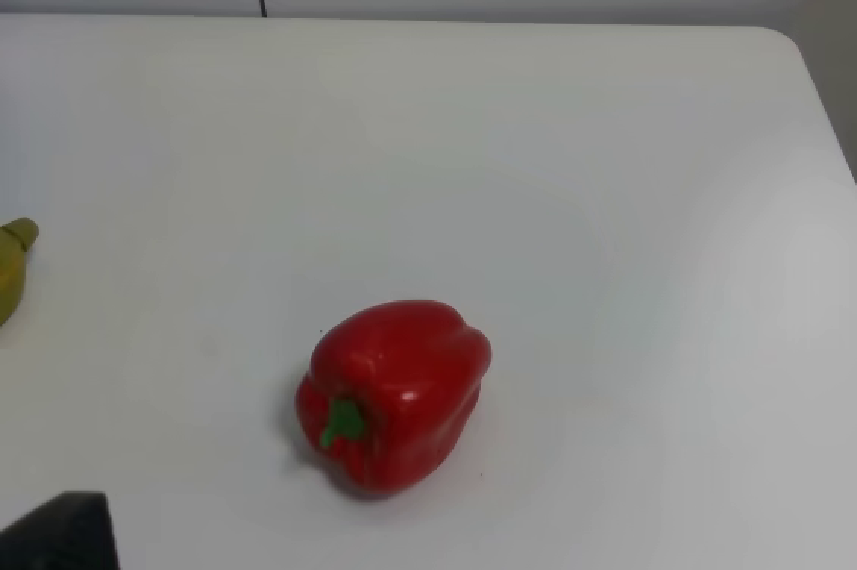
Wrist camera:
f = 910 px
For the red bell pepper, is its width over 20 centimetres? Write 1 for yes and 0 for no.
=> 0
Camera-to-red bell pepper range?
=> 37.1 centimetres
